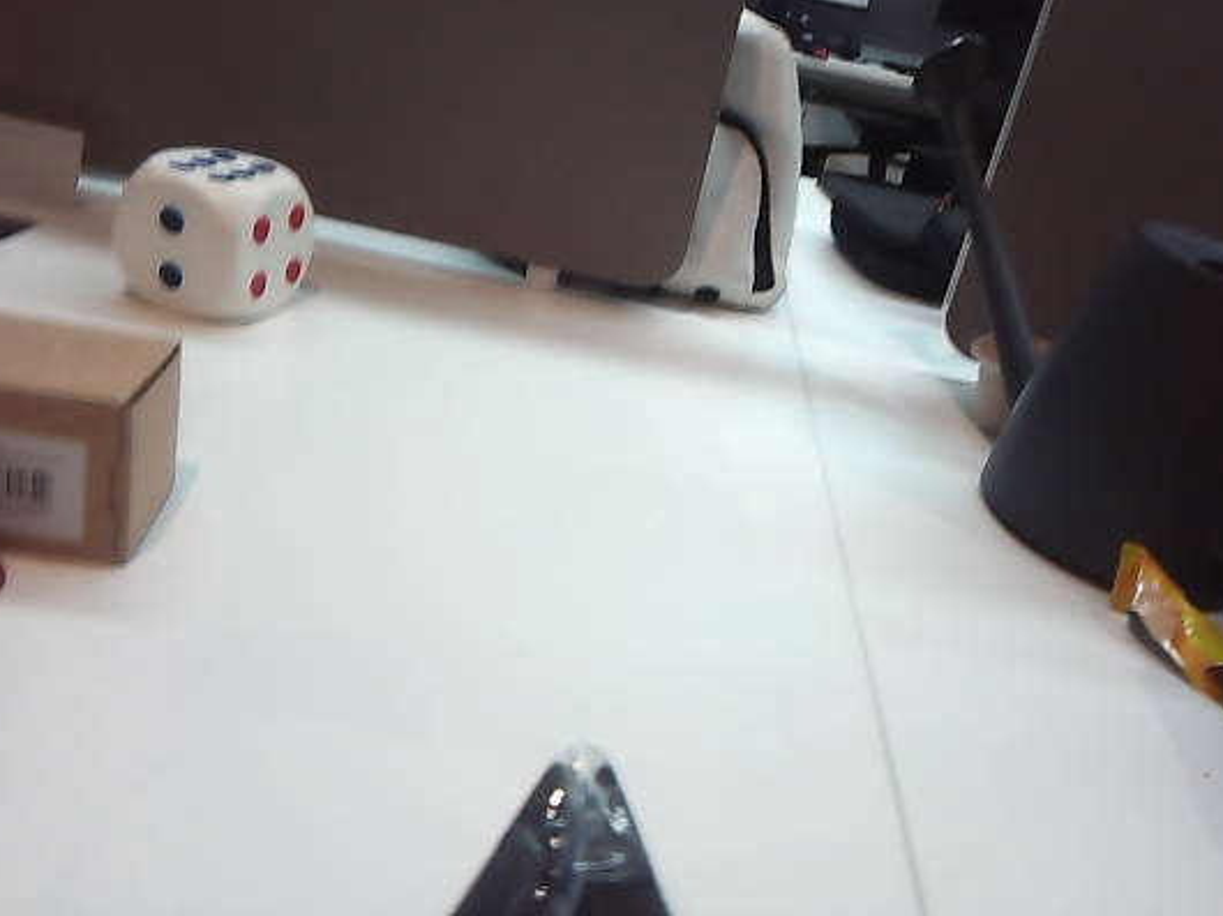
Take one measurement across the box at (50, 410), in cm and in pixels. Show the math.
True span: about 8.9 cm
Opposite edges: (31, 551), (63, 322)
Span in the image = sqrt((63 - 31)^2 + (551 - 322)^2) = 231 px
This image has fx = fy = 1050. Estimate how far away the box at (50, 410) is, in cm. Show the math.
Depth = focal length * true span / span in the image = 1050 * 8.9 / 231 = 40.5 cm
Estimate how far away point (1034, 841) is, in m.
0.36
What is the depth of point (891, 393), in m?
0.76
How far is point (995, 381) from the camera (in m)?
0.72
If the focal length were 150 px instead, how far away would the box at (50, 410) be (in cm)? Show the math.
Depth = focal length * true span / span in the image = 150 * 8.9 / 231 = 5.8 cm
